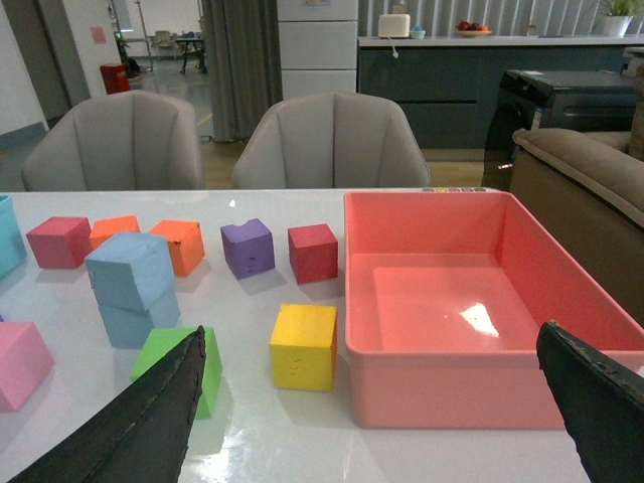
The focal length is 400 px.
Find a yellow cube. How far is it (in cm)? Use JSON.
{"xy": [303, 345], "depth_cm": 37.6}
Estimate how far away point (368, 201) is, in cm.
59.0
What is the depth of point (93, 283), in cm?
41.2
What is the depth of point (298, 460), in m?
0.348
